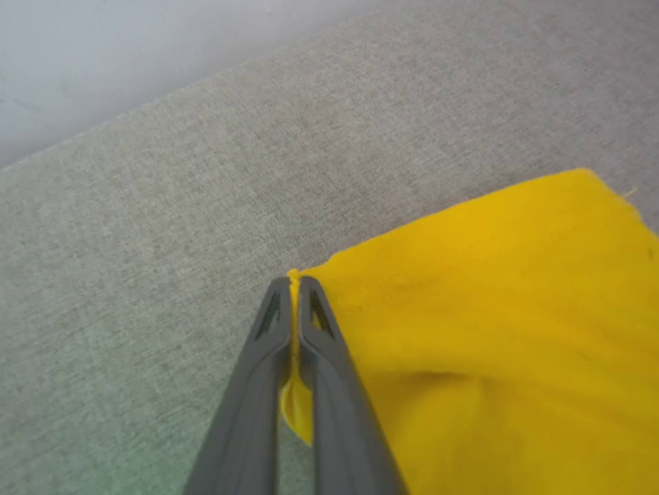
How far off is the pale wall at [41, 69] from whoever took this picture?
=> The camera is separated from the pale wall at [41, 69] by 176 mm.
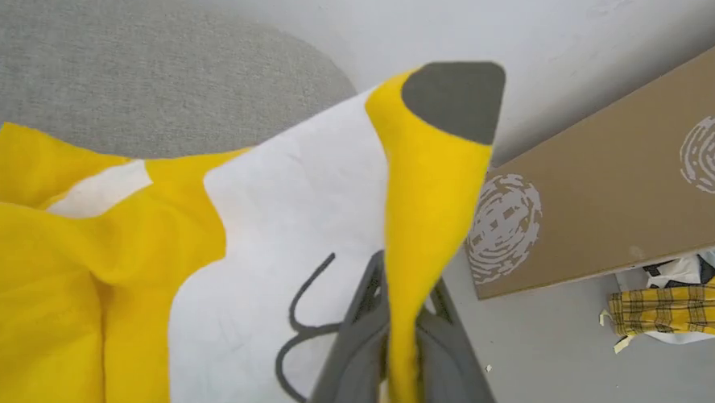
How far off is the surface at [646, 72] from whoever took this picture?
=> The camera is separated from the surface at [646, 72] by 553 mm.
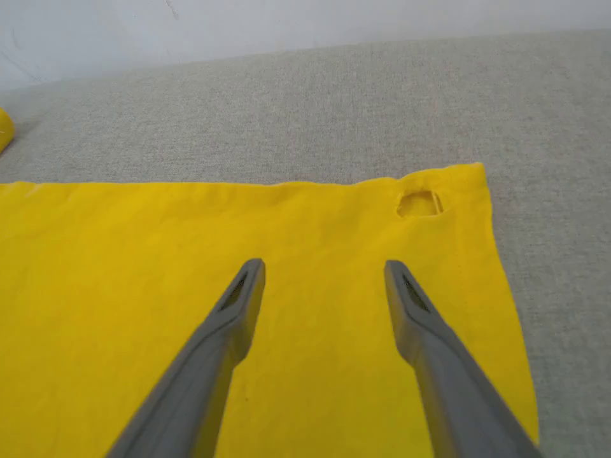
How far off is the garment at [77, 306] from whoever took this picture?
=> The camera is separated from the garment at [77, 306] by 147 mm.
